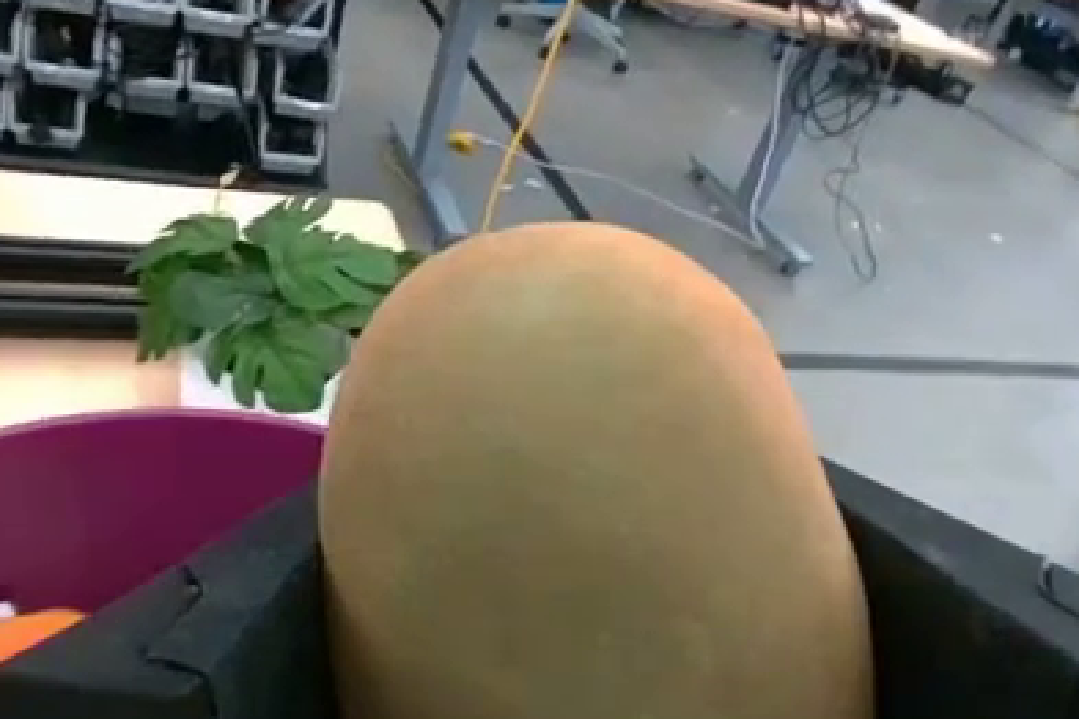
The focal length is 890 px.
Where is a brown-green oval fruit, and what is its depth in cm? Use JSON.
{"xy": [597, 591], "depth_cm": 7.2}
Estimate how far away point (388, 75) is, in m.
3.220
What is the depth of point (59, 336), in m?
0.491
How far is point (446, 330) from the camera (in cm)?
7.9
